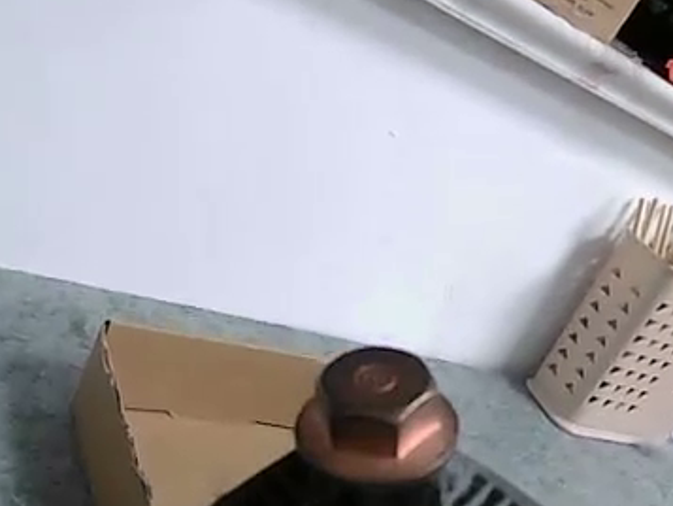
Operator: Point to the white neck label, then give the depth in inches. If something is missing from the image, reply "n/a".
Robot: n/a
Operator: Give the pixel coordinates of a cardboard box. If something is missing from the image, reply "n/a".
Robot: column 164, row 438
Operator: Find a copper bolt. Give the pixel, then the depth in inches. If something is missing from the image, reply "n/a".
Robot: column 374, row 438, 4 inches
